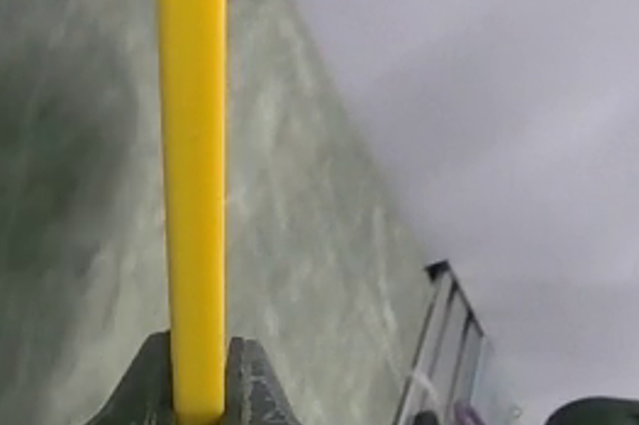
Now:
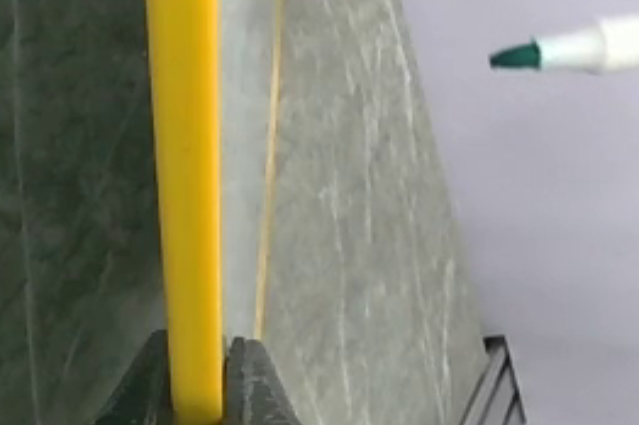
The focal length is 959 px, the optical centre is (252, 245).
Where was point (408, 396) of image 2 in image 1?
[353, 358]
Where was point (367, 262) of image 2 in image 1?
[286, 248]
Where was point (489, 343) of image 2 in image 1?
[432, 271]
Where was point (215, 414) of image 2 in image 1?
on the gripper
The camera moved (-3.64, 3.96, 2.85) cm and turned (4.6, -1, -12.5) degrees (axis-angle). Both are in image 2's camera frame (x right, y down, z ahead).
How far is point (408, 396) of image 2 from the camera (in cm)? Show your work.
Match in image 1: (353, 358)
Lens distortion: small
With the camera's turn undone = (353, 358) rotated by (-4.6, 1, 12.5) degrees = (336, 458)
Parallax in x = 336 - 408 = -72 px
Pixels from centre = 336 - 252 = 84 px
Depth = (focal length * move right - pixels from centre * move ahead) / parallax = (959 * (-3.64) - 84 * 2.85) / (-72) = (-3490.76 - 239.4) / (-72) = -3730.16 / (-72) = 51.8 cm
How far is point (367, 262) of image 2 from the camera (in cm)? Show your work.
Match in image 1: (286, 248)
Lens distortion: small
With the camera's turn undone = (286, 248) rotated by (-4.6, 1, 12.5) degrees = (293, 334)
Parallax in x = 293 - 367 = -74 px
Pixels from centre = 293 - 252 = 41 px
Depth = (focal length * move right - pixels from centre * move ahead) / parallax = (959 * (-3.64) - 41 * 2.85) / (-74) = (-3490.76 - 116.85) / (-74) = -3607.61 / (-74) = 48.8 cm
